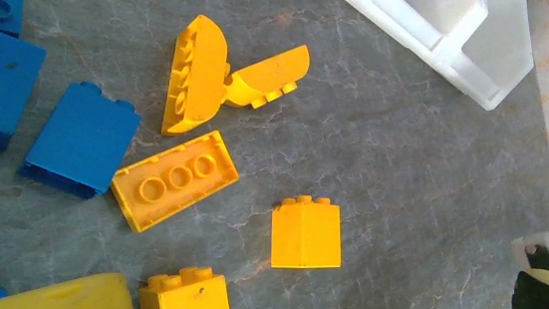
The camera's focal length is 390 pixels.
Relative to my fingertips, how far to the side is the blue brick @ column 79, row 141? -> 10.0 centimetres to the left
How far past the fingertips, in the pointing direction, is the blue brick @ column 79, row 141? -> ~7.6 centimetres
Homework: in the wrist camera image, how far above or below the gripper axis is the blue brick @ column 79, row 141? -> 0.4 centimetres up
